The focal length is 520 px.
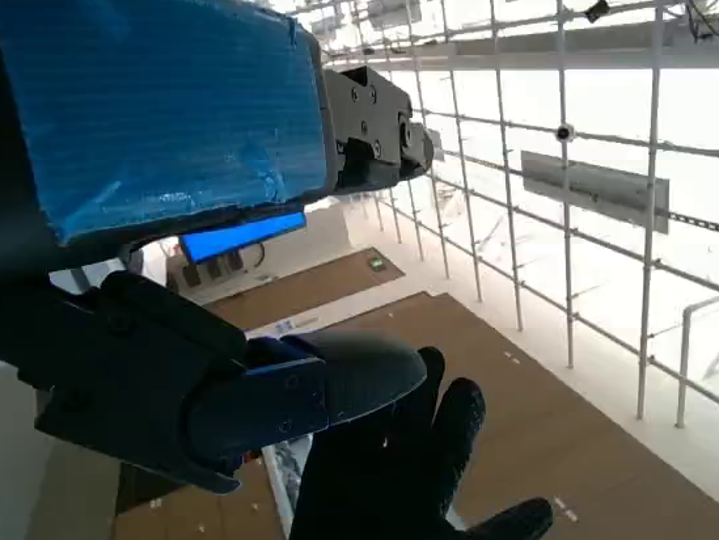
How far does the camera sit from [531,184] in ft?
11.025

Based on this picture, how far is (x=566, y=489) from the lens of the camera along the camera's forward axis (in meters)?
2.283

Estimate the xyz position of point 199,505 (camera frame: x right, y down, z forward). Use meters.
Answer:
(-0.774, 1.139, 2.405)

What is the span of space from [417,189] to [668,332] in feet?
8.058

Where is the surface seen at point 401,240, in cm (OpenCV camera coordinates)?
(41.2, -29.1, 517.2)

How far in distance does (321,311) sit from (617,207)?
2.286 meters

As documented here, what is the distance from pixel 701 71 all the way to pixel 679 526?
1.861 meters

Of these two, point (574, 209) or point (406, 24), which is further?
point (406, 24)

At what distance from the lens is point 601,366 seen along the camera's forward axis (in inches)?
121.24

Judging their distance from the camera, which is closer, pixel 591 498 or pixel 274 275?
pixel 591 498

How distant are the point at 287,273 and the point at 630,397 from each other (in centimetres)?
325.7

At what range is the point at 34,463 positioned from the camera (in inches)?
74.78

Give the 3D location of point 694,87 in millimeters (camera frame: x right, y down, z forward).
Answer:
(1426, -777, 2264)

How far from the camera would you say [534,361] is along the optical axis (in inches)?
122.87

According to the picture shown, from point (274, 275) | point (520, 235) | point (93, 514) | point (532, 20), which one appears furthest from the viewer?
point (274, 275)

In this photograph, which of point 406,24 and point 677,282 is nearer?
point 677,282

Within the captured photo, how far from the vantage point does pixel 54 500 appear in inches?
76.36

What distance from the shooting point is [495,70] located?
3272 mm

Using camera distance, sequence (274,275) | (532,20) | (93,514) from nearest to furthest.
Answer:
(93,514) < (532,20) < (274,275)

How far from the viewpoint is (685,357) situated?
2.738 meters

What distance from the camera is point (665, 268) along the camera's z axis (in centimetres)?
270.4

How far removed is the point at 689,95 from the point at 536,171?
1.045 m

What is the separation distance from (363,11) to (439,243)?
211.8cm
